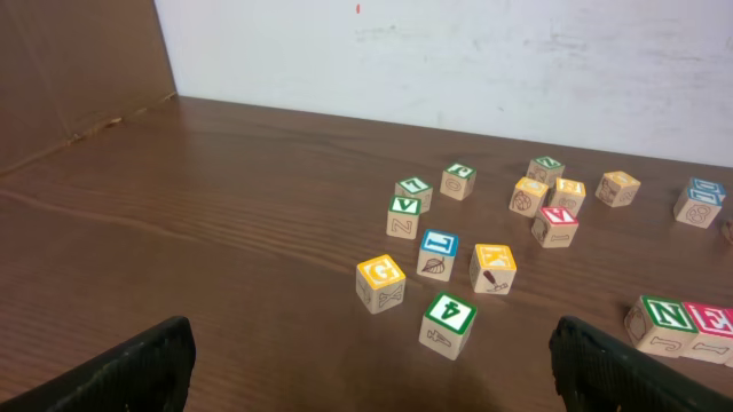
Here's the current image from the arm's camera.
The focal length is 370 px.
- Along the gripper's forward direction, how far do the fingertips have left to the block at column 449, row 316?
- Around 131 mm.
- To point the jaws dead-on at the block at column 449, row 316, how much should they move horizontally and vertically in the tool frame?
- 57 mm to the right, 113 mm down.
